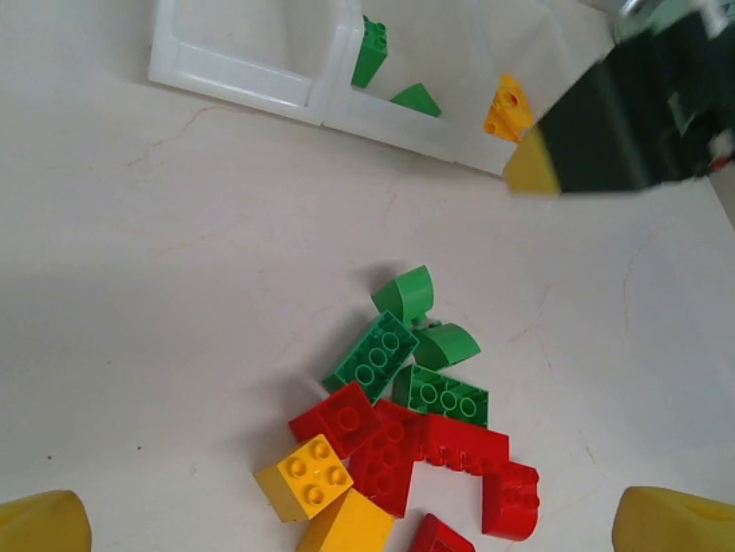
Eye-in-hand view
(1) What's the yellow lego at pixel (300, 485)'s width in centimetres?
Solution: approximately 3.1 centimeters
(2) Identify the one closer to the camera: the yellow lego at pixel (300, 485) or the green lego at pixel (374, 361).
Solution: the yellow lego
(3) How far into the scene is the green brick at pixel (374, 46), counting from the camera in centimetres?
Solution: approximately 41.1 centimeters
